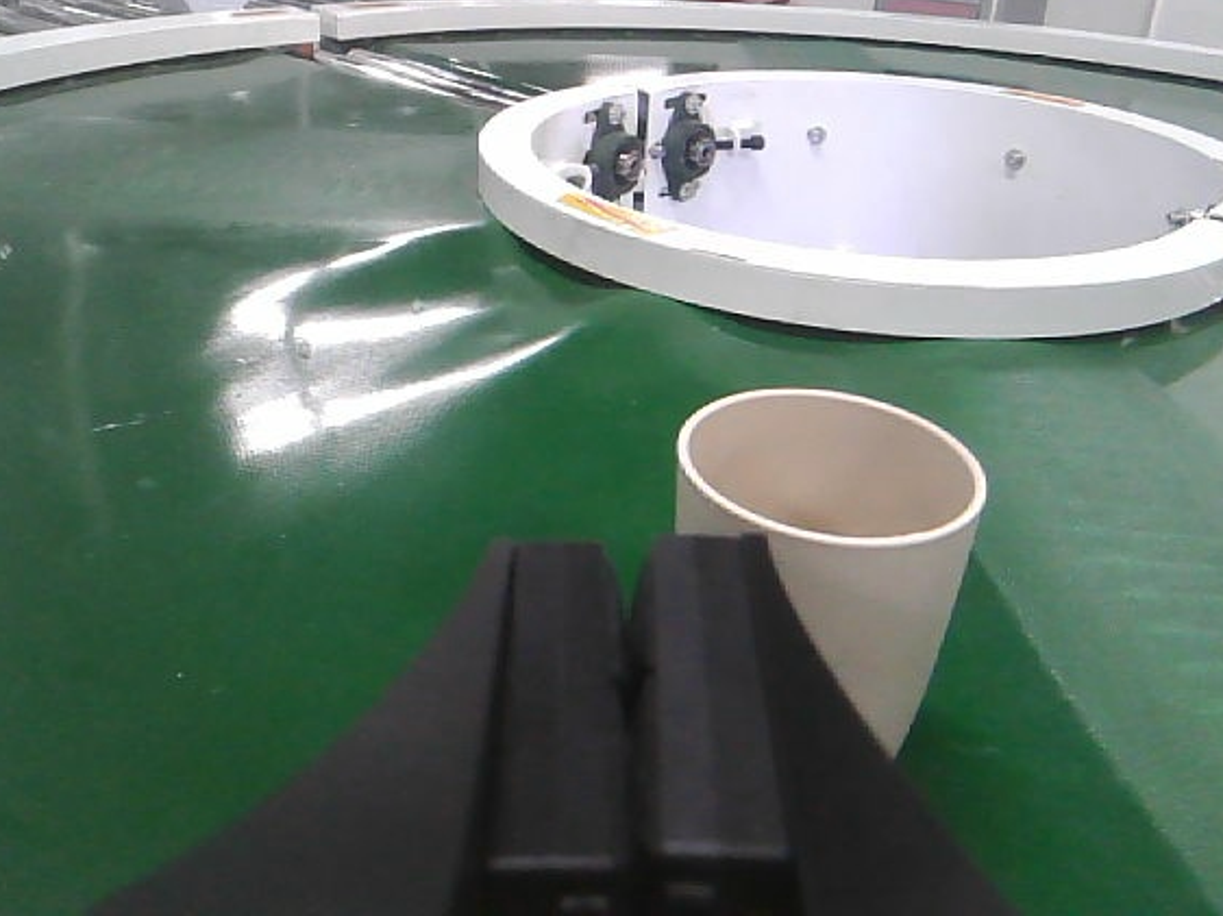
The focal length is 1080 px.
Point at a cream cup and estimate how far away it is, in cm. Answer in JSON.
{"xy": [867, 590], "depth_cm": 25.4}
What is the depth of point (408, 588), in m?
0.373
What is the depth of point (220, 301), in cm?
59.2
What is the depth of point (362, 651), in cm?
34.3
